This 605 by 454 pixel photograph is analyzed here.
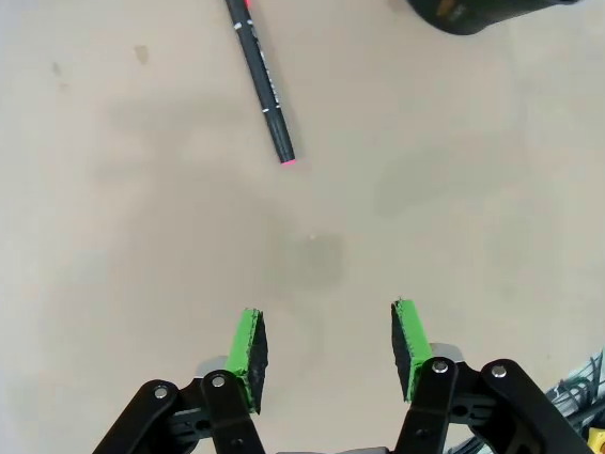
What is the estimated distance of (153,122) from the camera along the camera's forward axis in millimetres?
210

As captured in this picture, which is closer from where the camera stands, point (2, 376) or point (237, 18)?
point (237, 18)

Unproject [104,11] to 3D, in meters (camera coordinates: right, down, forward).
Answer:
(-0.121, -0.130, 0.188)

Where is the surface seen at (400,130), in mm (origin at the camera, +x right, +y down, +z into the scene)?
(61, -60, 232)

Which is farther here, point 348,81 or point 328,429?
point 328,429

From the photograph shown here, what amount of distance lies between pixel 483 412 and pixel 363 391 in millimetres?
200

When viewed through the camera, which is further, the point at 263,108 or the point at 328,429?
the point at 328,429

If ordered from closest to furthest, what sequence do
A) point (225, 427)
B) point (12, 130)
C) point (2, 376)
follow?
point (225, 427) < point (12, 130) < point (2, 376)

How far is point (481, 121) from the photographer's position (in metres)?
0.238

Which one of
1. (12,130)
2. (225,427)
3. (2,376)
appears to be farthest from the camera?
(2,376)

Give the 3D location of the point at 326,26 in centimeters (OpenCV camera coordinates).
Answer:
(1.4, -12.0, 21.0)

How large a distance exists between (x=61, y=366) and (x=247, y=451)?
23.8cm

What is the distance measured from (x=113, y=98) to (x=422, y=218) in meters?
0.209

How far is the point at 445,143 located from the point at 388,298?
11.2 centimetres

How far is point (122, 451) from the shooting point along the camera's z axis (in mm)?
76

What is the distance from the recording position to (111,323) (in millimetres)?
236

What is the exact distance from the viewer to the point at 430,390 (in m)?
0.093

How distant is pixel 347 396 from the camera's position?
278mm

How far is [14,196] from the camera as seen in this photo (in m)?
0.205

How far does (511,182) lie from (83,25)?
307mm

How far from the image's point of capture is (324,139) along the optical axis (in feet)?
0.744

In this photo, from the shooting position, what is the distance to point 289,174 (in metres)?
0.229

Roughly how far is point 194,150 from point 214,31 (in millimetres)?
71
